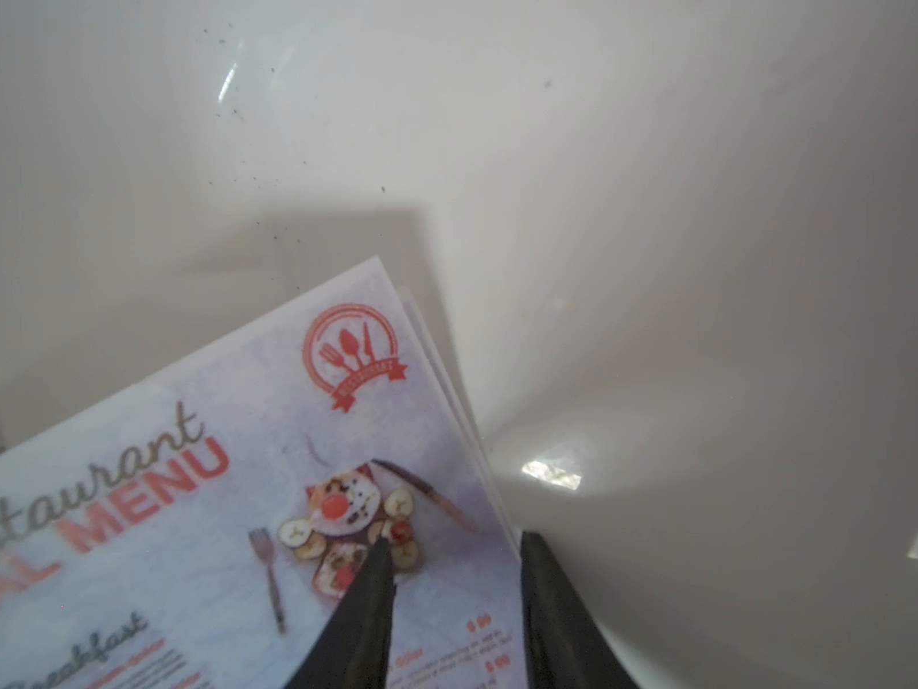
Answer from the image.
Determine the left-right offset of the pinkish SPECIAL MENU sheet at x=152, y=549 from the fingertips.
Left: 7.3 cm.

